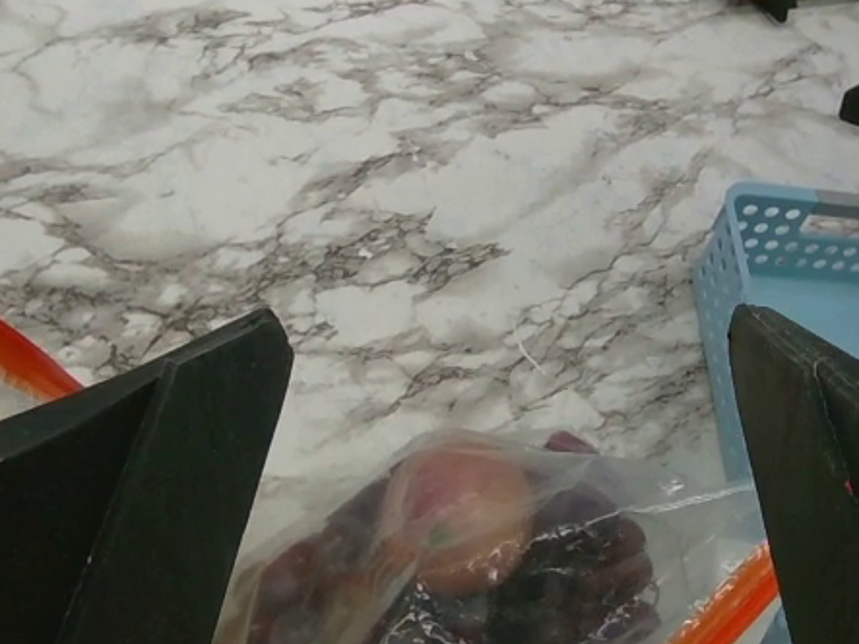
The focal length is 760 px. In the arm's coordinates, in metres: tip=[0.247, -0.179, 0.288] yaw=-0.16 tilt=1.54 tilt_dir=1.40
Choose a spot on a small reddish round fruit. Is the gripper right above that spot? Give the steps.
Small reddish round fruit: pixel (456, 505)
Going straight down, the gripper lands at: (435, 520)
Offset right in the image ≈ 0.007 m
Offset up in the image ≈ 0.006 m
Image right, in the arm's axes = (cos(yaw), sin(yaw)) = (cos(-0.16), sin(-0.16)) = (0.987, -0.159)
Image up, in the arm's axes = (-sin(yaw), cos(yaw)) = (0.159, 0.987)
Move = offset right × image right + offset up × image up = 0.007 × (0.987, -0.159) + 0.006 × (0.159, 0.987) = (0.008, 0.005) m
Goal = tip + move = (0.247, -0.179) + (0.008, 0.005) = (0.255, -0.174) m
Distance to move = √(0.008² + 0.005²) = 0.009 m
Lined up (within 0.02 m)? 0.009 < 0.02, so yes
